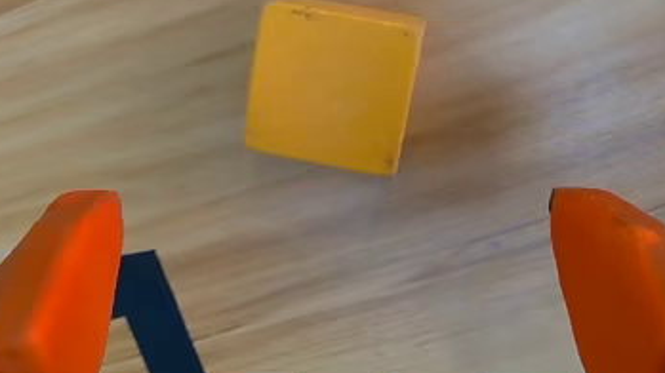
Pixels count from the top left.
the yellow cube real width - 4 cm
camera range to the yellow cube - 18 cm
